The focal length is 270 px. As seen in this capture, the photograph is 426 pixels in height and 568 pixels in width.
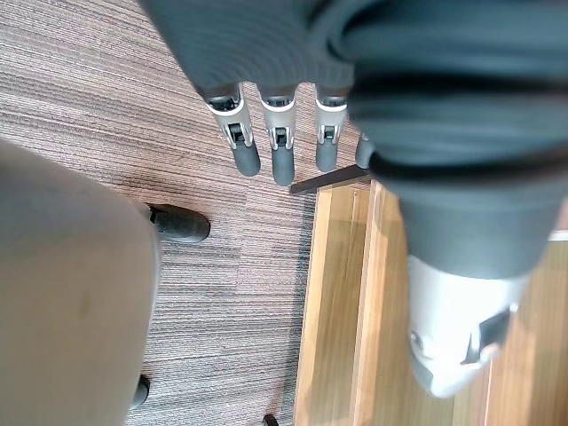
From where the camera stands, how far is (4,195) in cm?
10.0

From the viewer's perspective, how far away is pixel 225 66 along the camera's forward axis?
0.239 feet

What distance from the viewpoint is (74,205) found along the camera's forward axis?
135 millimetres

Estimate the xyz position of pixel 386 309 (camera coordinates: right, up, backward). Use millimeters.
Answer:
(130, -122, -367)

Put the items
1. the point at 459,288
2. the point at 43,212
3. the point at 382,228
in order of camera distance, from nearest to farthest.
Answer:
the point at 459,288 → the point at 43,212 → the point at 382,228

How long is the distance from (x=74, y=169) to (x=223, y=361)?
0.46 meters

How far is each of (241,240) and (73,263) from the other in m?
0.45

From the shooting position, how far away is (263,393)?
60.0 centimetres

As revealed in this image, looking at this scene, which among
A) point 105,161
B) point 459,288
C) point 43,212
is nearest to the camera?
point 459,288

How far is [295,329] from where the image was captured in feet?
2.07

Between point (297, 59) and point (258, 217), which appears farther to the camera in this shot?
point (258, 217)

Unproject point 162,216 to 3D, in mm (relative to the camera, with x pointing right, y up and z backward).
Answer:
(-221, 7, -460)

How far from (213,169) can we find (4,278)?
18.60 inches

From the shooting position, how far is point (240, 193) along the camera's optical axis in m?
0.57

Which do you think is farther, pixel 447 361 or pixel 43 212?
pixel 43 212

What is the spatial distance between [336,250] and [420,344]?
46.5 cm

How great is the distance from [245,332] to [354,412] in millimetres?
285

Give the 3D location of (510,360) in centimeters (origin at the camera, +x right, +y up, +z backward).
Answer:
(18.2, -11.7, -22.2)

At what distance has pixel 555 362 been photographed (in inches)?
9.94

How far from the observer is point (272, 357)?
60.8 cm

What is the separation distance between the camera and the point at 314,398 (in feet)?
1.73

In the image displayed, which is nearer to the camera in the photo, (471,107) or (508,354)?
(471,107)

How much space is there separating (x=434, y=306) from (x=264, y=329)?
0.58 metres
